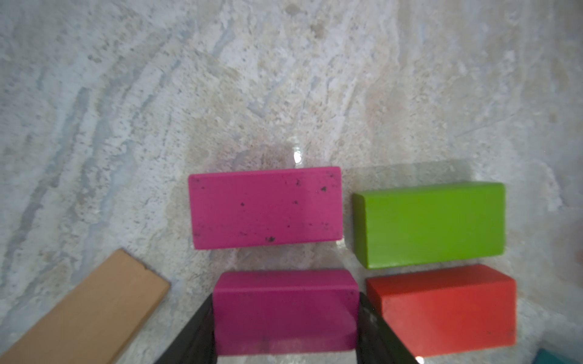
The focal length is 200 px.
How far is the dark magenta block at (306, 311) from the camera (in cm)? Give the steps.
Physical size ≈ 5.9 cm
Edge pixels: (214, 314), (358, 310)
Size in pixels = sqrt((358 - 214)^2 + (314 - 310)^2) = 144 px
Depth = focal length * physical size / size in pixels = 200 * 5.9 / 144 = 8.2 cm
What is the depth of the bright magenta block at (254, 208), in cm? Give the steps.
Physical size ≈ 6.0 cm
Edge pixels: (190, 212), (342, 204)
Size in pixels = sqrt((342 - 190)^2 + (212 - 204)^2) = 152 px
Depth = focal length * physical size / size in pixels = 200 * 6.0 / 152 = 7.9 cm
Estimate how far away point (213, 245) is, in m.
0.081
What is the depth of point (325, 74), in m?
0.092
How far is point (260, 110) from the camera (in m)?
0.092
